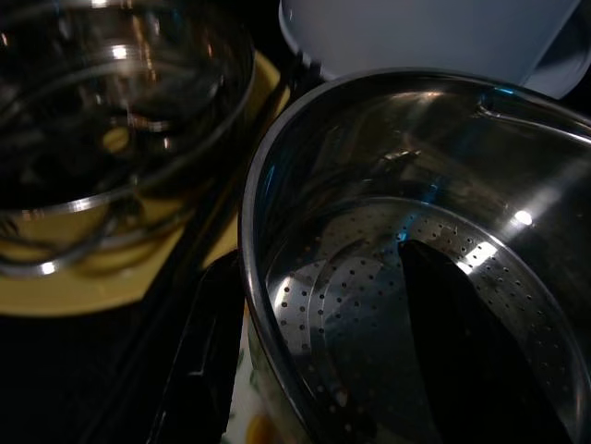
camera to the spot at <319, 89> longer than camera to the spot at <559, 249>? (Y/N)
N
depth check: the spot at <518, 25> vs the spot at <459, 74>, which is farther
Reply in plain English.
The spot at <518, 25> sits farther back.
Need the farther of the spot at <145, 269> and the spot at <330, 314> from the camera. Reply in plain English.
Looks like the spot at <145, 269>.
